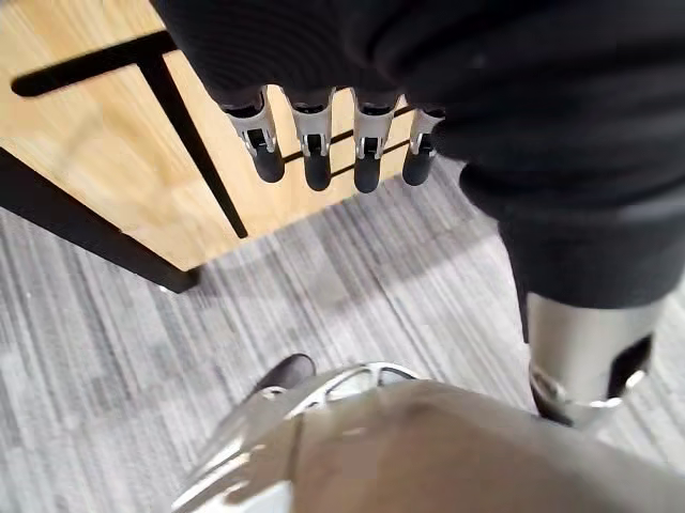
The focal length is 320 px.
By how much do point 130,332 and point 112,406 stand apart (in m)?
0.115

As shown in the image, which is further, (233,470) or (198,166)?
(198,166)

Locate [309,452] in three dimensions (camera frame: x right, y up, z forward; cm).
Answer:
(-1.7, -7.5, 13.1)

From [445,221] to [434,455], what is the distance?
23.53 inches

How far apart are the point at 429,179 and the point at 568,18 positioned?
66.0 centimetres

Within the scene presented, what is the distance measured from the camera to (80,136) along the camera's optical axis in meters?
0.215

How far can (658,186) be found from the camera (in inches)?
2.10

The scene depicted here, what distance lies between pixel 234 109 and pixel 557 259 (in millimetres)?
115

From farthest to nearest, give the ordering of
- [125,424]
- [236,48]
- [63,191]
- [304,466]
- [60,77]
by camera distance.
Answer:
[125,424] → [63,191] → [60,77] → [304,466] → [236,48]

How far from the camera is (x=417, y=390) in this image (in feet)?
0.464

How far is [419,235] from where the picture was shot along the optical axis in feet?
2.090

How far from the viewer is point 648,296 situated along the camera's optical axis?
0.066m

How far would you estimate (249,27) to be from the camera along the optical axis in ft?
0.218

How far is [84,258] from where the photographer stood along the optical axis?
1.845 feet

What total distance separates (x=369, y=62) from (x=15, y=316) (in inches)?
28.45

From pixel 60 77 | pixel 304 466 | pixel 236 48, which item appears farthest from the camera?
pixel 60 77

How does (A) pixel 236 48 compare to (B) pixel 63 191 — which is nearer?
(A) pixel 236 48

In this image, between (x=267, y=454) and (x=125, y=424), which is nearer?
(x=267, y=454)

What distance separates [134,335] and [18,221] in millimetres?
293

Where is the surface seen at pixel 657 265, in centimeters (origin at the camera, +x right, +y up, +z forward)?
(5.9, 0.0, 6.2)

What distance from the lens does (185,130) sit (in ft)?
0.840

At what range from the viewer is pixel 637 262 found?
0.061 m

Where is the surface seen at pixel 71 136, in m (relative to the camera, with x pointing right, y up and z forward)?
(-0.183, 0.085, 0.211)
